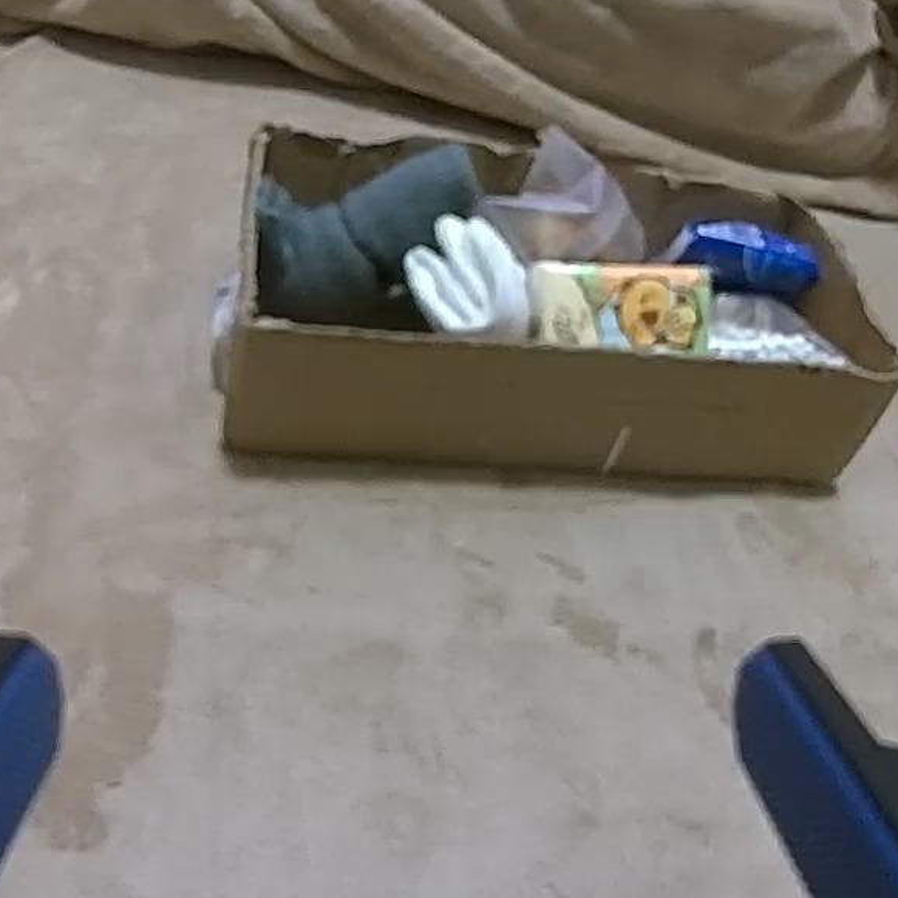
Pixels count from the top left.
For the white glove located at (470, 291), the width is 4.2 cm.
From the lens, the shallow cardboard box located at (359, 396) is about 31.8 cm away.
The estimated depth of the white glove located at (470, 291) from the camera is 30.9 cm.
